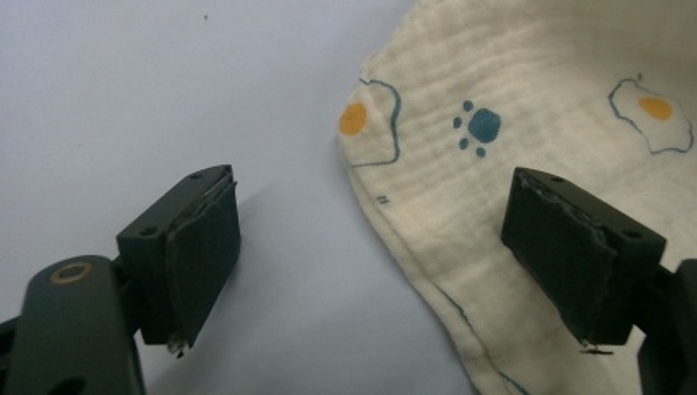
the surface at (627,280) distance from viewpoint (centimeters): 6.2
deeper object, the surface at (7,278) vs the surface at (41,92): surface at (41,92)
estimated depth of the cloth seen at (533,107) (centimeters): 10.3
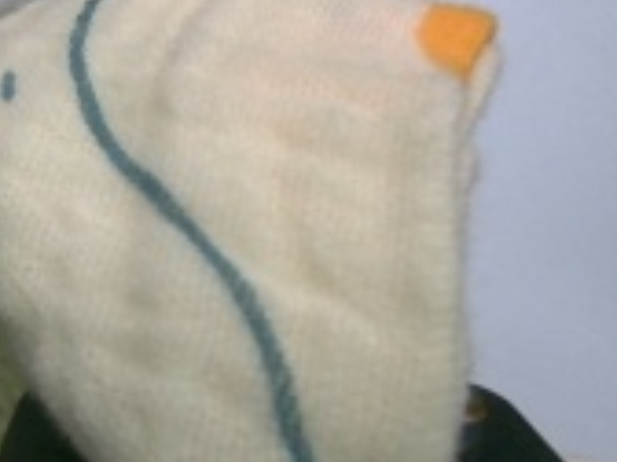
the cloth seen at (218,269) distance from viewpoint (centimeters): 6.3
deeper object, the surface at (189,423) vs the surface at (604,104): surface at (604,104)
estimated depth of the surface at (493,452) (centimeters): 8.1
